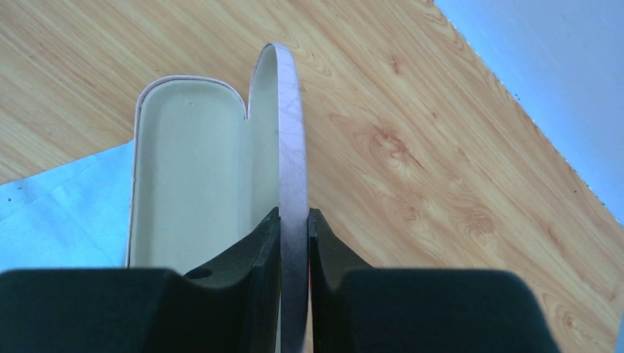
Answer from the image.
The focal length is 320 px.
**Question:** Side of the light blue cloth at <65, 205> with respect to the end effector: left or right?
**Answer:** left

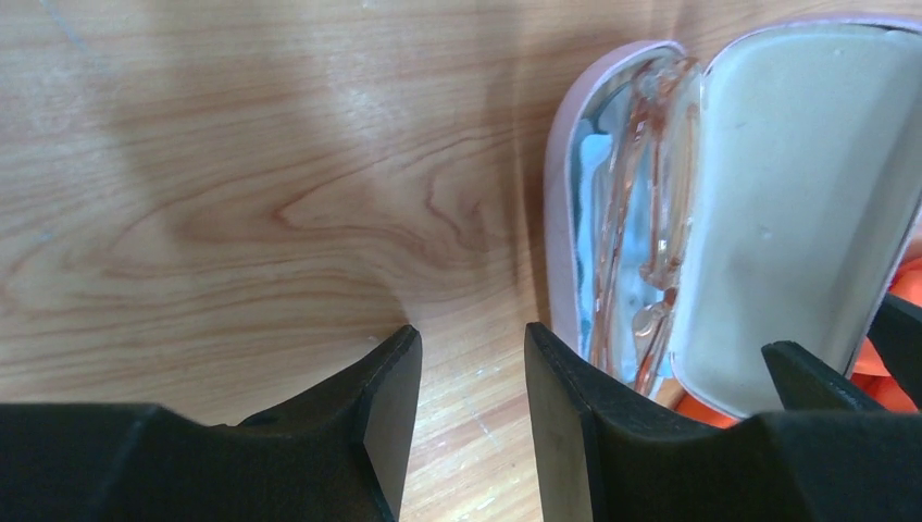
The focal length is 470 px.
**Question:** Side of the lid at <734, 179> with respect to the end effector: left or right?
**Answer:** right

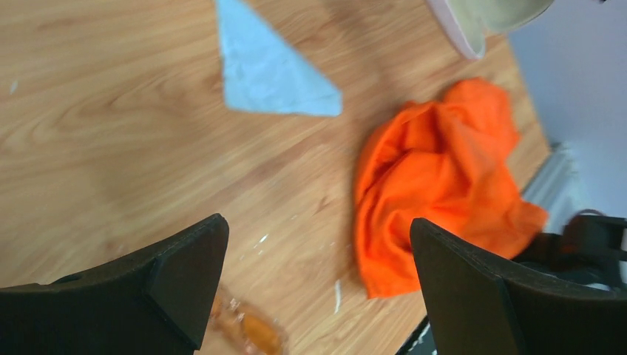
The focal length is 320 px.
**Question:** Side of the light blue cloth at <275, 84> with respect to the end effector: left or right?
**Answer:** left

